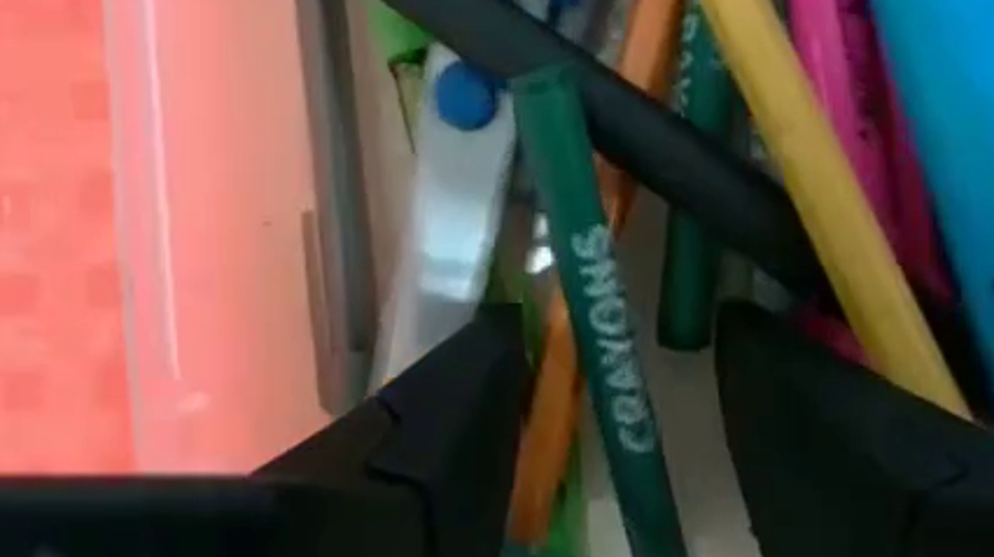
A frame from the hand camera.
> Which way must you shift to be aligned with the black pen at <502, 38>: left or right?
Pretty sure it's left.
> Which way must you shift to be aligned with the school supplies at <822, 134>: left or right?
Pretty sure it's right.
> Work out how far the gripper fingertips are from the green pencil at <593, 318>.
I estimate 1.7 cm.
